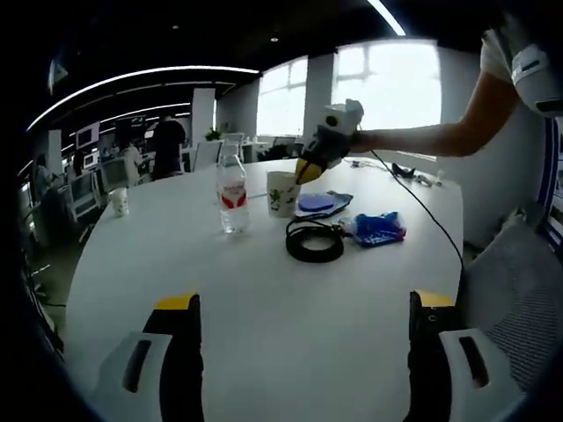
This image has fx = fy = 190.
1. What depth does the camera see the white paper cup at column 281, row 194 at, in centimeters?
about 33.1 cm
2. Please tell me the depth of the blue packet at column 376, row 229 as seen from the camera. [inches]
about 15.2 in
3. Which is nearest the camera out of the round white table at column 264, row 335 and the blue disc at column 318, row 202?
the round white table
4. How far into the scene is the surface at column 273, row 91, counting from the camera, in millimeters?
about 3642 mm
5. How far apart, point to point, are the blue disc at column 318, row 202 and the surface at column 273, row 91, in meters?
about 4.322 m
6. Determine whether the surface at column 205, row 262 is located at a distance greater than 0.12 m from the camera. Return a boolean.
true
